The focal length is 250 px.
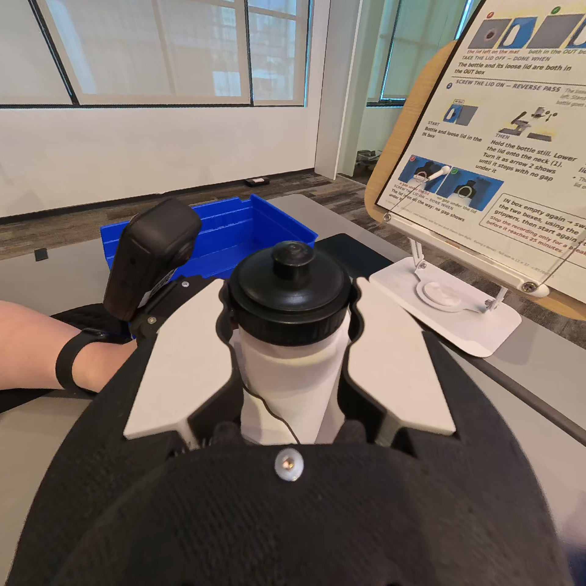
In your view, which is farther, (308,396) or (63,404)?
(63,404)

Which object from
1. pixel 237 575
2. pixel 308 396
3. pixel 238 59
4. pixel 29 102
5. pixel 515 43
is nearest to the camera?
pixel 237 575

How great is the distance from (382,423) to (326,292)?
0.065m

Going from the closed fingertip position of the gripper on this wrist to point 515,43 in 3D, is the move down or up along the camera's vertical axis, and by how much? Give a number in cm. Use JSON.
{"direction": "up", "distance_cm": 27.0}

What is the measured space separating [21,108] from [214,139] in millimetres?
1405

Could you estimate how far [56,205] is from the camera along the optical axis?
211.2cm

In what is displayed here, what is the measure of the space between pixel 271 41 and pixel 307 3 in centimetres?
52.7

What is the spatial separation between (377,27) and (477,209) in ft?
11.522

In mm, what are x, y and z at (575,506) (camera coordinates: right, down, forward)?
(272, 205, 236)

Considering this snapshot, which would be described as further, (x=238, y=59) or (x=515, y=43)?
(x=238, y=59)

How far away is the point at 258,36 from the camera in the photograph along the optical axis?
2361 millimetres

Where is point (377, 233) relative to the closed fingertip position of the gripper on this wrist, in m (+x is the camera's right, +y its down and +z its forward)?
(0.754, -0.529, 2.047)

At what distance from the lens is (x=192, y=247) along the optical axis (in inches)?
6.14

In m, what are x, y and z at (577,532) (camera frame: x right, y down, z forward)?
(0.257, 0.217, 0.222)

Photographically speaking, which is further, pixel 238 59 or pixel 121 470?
pixel 238 59

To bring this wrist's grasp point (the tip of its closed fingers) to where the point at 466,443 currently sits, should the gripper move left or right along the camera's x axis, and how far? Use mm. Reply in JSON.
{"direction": "right", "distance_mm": 42}

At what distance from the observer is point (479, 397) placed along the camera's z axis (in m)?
0.068

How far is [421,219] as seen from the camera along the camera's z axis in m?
0.350

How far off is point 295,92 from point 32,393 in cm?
354.9

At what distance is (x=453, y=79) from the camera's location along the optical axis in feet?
1.032

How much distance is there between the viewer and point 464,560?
3.9cm

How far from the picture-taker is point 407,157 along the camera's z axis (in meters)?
0.363

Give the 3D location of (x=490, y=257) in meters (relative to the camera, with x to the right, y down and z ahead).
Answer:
(0.237, -0.043, 0.294)

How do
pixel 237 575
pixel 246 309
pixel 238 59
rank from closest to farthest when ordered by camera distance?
pixel 237 575, pixel 246 309, pixel 238 59

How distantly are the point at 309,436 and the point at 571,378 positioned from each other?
0.397 metres

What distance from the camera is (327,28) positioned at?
2.605 m

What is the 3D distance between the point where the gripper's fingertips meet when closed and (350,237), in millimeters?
506
